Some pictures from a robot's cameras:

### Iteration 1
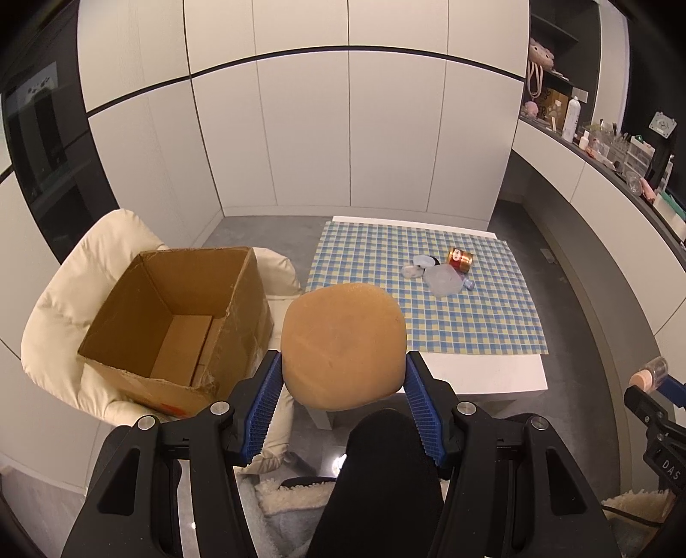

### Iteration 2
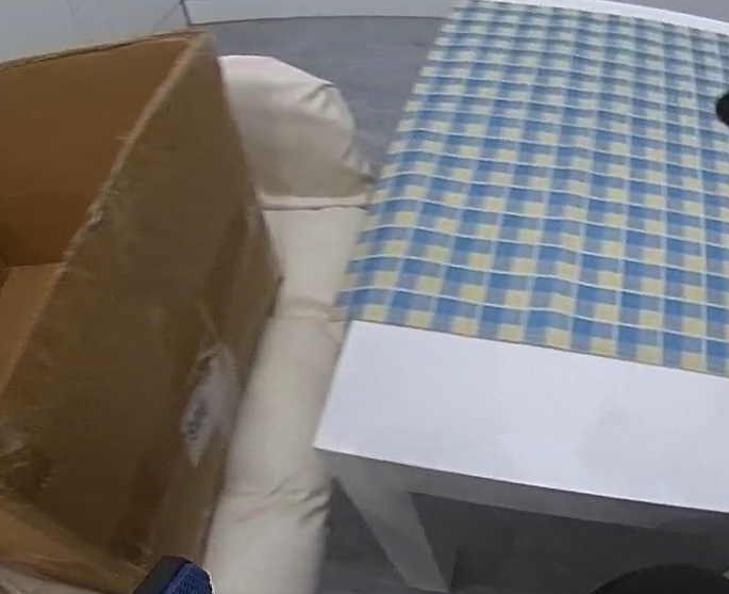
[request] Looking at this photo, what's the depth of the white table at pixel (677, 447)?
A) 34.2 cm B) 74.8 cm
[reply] A
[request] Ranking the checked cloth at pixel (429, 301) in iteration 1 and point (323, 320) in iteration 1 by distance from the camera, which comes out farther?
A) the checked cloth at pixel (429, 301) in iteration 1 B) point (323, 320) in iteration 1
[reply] A
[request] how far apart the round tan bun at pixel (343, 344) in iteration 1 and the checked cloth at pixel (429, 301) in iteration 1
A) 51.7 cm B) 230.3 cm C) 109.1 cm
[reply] A
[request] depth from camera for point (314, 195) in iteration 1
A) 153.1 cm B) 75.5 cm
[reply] A
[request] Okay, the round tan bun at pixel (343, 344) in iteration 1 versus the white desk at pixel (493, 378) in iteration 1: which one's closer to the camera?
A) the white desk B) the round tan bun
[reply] B
